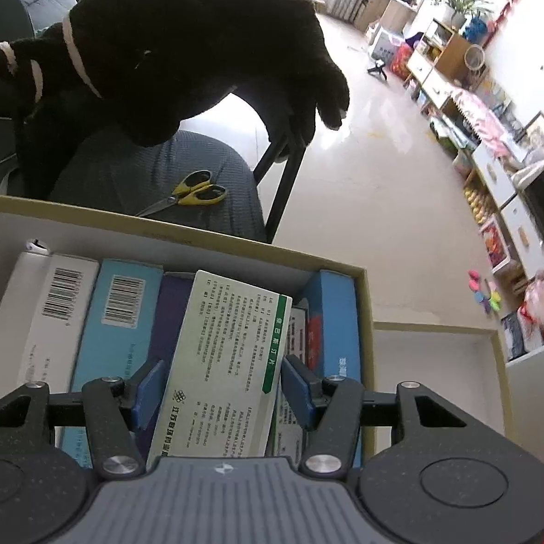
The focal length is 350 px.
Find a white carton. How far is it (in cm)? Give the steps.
Position in the image: (223, 378)
Endpoints: (171, 366), (276, 393)
Span in pixels = √((276 - 171)² + (393 - 366)²) = 108 px
Physical span ≈ 4.2 cm
Distance = focal length × physical span / span in pixels = 350 × 4.2 / 108 = 13.6 cm
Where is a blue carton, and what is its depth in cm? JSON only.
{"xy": [329, 295], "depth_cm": 17.1}
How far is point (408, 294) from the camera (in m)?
1.192
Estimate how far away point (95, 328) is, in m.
0.164
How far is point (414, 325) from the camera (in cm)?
26.7
